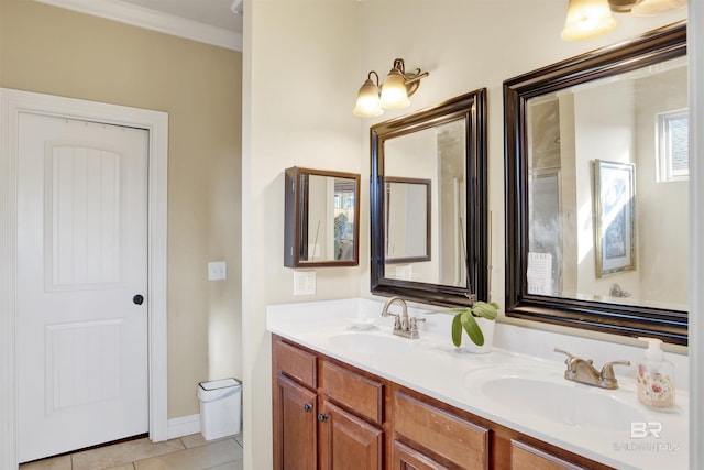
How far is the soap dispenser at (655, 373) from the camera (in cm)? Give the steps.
Edge pixels: (656, 338), (655, 409)
Physical size ≈ 17.7 cm
Size in pixels = √((656 - 655)² + (409 - 338)²) = 71 px
Focal length ≈ 430 px
Distance = focal length × physical size / size in pixels = 430 × 17.7 / 71 = 107.2 cm
